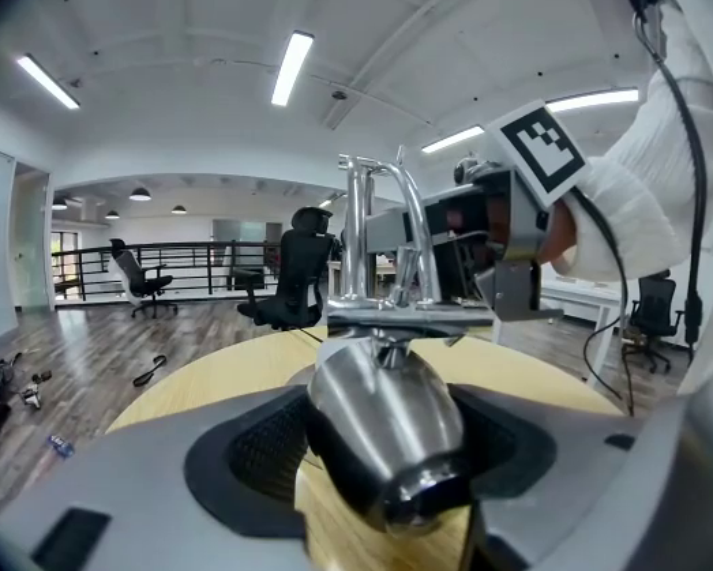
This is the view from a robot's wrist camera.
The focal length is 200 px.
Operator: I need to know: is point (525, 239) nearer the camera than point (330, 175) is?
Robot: yes
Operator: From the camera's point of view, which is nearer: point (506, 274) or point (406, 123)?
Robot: point (506, 274)
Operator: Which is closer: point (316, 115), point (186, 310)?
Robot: point (186, 310)
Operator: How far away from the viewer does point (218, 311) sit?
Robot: 2.70 m
